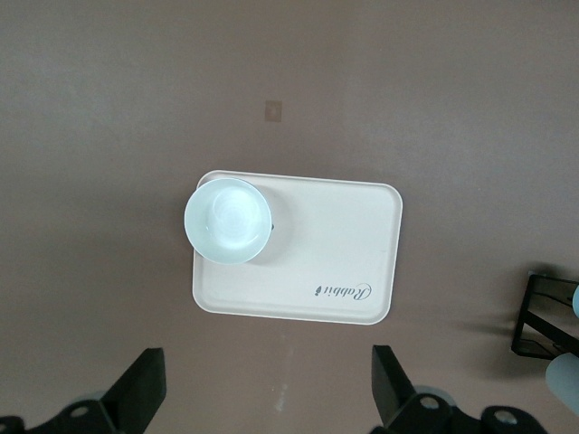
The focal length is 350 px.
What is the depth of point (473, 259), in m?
0.542
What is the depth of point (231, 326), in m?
0.563
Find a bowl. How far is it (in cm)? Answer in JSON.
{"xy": [228, 219], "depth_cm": 51.9}
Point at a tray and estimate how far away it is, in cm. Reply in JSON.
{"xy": [326, 245], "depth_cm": 54.1}
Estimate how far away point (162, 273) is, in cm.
55.2
